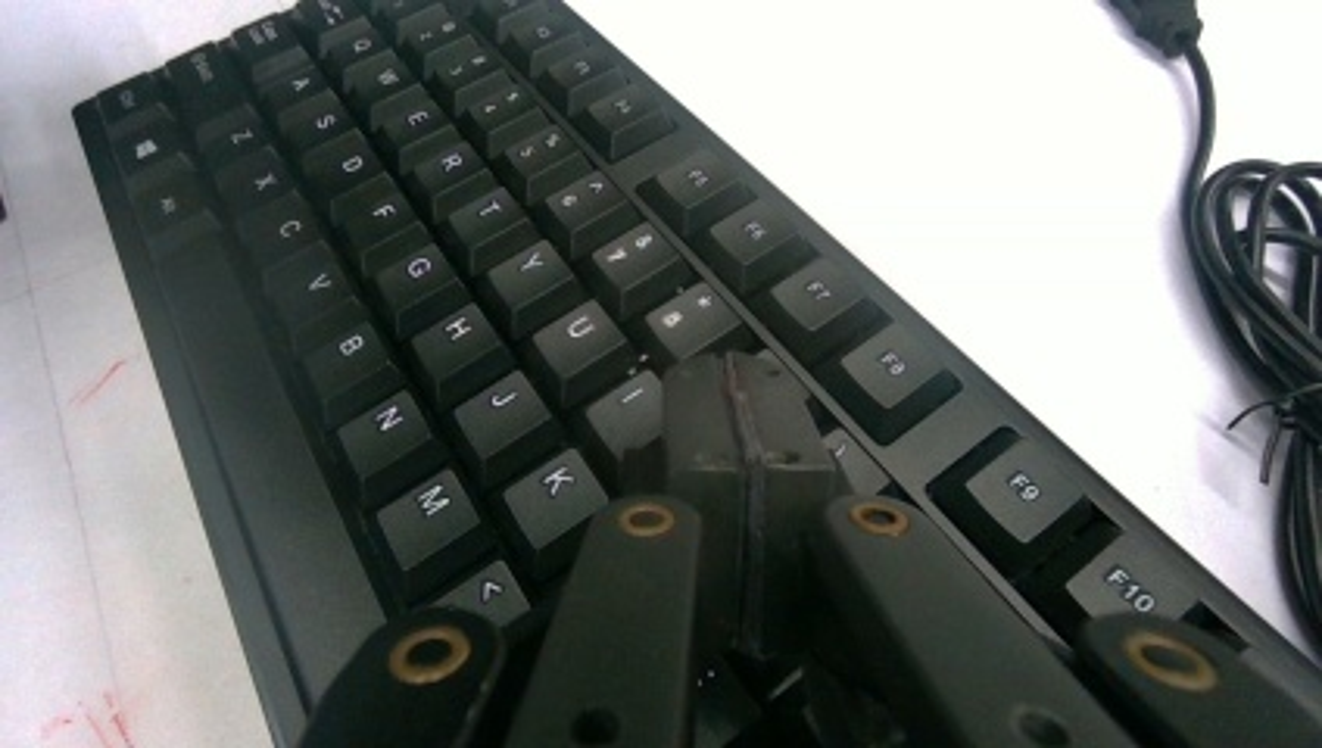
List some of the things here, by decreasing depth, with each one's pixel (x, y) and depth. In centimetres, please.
1. coiled black cable: [1251, 229], 14.2 cm
2. black keyboard: [416, 285], 13.4 cm

